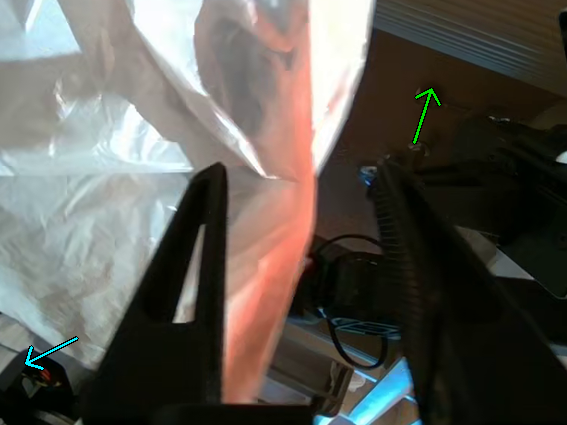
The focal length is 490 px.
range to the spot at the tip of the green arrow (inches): 38
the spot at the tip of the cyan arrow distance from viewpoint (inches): 21
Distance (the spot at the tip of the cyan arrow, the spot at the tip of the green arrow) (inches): 33
